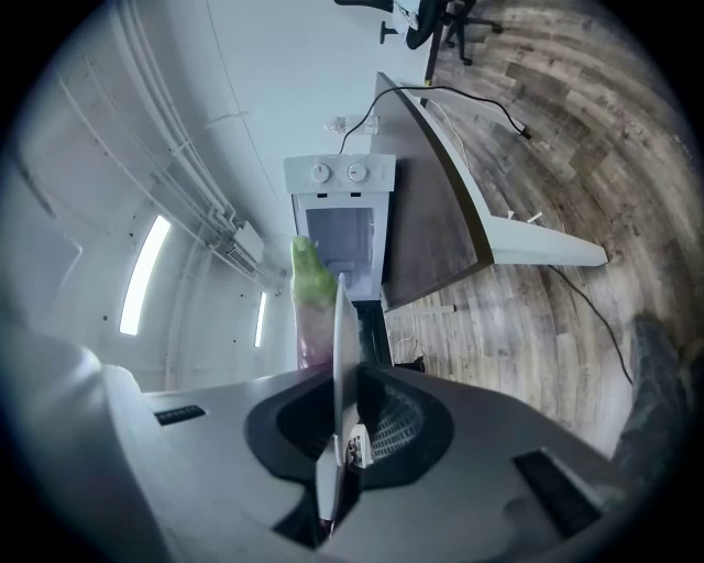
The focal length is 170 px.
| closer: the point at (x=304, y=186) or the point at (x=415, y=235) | point at (x=415, y=235) |
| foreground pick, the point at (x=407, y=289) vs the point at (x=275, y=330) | point at (x=407, y=289) |
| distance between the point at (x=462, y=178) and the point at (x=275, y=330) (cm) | 498.8 |
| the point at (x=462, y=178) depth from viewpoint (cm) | 16.7 |
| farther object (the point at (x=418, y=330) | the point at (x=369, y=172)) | point at (x=418, y=330) |
